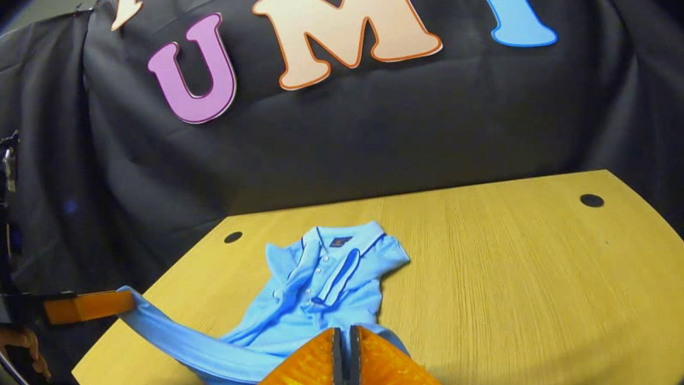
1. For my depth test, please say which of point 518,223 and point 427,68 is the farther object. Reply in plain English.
Of point 518,223 and point 427,68, the more distant from the viewpoint is point 427,68.
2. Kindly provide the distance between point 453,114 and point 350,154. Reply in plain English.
The actual distance between point 453,114 and point 350,154 is close to 24.7 cm.
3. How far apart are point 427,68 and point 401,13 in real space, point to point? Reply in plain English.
The segment joining point 427,68 and point 401,13 has a length of 14.9 cm.
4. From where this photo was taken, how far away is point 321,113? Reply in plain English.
By my estimate, point 321,113 is 56.7 cm from the camera.
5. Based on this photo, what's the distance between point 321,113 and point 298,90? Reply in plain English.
The straight-line distance between point 321,113 and point 298,90 is 7.8 cm.
